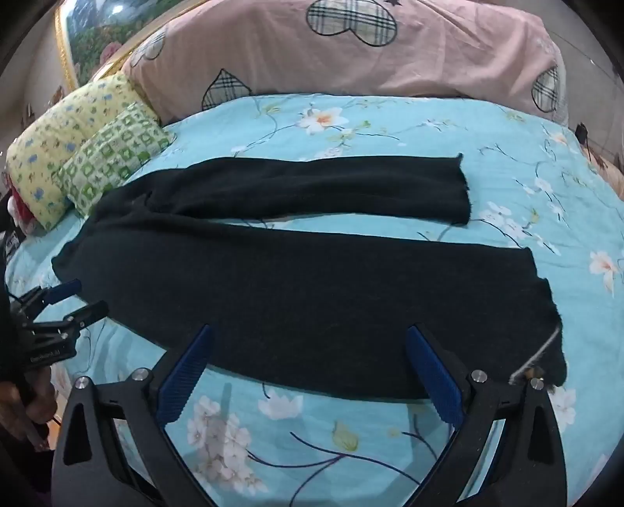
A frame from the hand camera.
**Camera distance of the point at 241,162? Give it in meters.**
0.328

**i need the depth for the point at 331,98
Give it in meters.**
0.462

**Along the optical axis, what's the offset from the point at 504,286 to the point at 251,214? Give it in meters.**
0.130

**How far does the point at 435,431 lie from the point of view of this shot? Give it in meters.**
0.084

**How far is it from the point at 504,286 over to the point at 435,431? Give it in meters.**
0.101

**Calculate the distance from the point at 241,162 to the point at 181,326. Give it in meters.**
0.253

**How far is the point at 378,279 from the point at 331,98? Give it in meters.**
0.488

